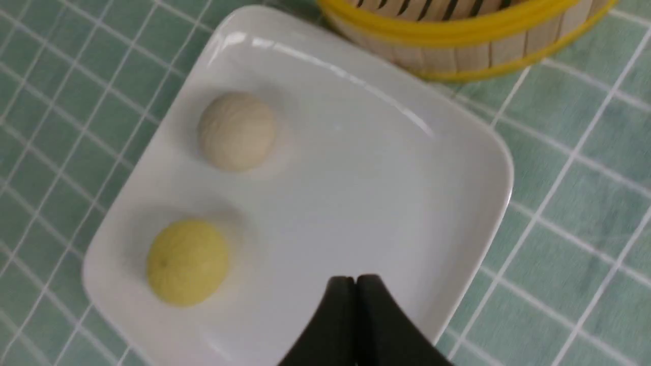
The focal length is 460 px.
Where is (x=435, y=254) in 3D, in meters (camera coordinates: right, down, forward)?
(0.062, 0.039, 0.283)

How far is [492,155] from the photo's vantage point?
26.3 centimetres

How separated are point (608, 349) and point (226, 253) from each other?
236 millimetres

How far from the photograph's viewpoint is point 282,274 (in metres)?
0.317

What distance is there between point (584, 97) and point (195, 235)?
0.256m

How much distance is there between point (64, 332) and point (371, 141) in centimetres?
29.3

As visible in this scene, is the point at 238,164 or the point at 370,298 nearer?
the point at 370,298

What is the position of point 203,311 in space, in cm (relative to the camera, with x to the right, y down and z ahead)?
(-9.5, 8.7, 33.3)

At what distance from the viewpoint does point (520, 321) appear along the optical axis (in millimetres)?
270

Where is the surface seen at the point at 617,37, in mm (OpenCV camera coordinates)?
(167, -91, 274)

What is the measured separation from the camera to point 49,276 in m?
0.391

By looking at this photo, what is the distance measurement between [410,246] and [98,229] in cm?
25.5

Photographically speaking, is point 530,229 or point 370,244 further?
point 370,244

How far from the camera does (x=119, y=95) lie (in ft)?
1.301

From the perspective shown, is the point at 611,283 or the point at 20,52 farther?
the point at 20,52

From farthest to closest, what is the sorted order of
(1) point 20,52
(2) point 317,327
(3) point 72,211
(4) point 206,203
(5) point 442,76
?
(1) point 20,52, (3) point 72,211, (4) point 206,203, (5) point 442,76, (2) point 317,327

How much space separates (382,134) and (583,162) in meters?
0.121

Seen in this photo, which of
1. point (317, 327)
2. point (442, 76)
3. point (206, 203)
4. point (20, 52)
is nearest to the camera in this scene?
point (317, 327)

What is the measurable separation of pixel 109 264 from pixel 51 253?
3.21 inches

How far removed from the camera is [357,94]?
31.3 cm

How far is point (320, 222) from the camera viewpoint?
0.313m

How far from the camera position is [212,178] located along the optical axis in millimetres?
344

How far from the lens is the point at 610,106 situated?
27.0cm
